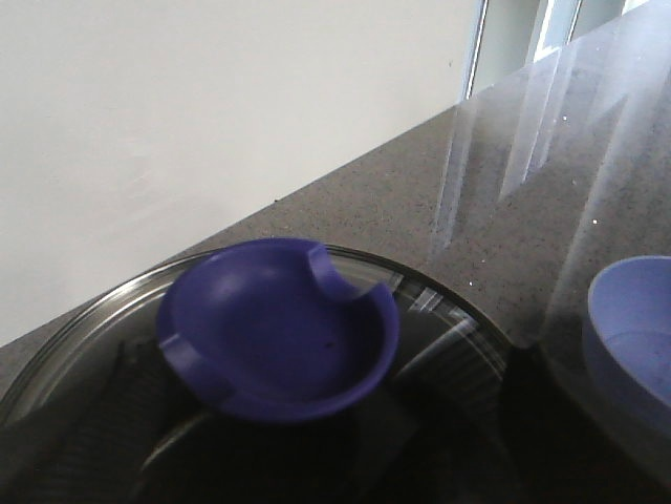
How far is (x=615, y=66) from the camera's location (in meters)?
0.868

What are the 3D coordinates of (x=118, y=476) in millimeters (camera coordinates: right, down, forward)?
(-37, 41, 88)

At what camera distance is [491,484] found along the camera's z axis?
0.491 ft

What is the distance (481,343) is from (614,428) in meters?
0.115

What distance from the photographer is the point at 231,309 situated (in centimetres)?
14.3

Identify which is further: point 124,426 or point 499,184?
point 499,184

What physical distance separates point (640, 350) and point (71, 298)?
1.337 feet

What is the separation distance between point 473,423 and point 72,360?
13.5 centimetres

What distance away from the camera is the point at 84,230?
37.1 centimetres

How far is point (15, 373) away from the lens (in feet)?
1.123

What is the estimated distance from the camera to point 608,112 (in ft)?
2.370

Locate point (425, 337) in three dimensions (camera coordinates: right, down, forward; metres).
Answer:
(0.034, 0.041, 0.197)

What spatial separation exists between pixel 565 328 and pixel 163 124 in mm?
337

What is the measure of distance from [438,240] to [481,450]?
326 mm

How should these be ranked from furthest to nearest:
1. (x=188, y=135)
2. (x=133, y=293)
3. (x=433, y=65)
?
(x=433, y=65)
(x=188, y=135)
(x=133, y=293)

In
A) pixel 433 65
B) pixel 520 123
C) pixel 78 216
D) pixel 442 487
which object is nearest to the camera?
pixel 442 487

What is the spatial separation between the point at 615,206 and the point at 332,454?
0.474 metres

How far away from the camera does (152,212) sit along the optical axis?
408 mm

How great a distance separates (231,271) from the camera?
0.488 feet

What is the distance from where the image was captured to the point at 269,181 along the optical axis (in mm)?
497

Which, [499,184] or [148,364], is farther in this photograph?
[499,184]

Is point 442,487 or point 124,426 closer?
point 124,426

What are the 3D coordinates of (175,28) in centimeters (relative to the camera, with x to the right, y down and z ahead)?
(-11.2, -14.1, 36.3)
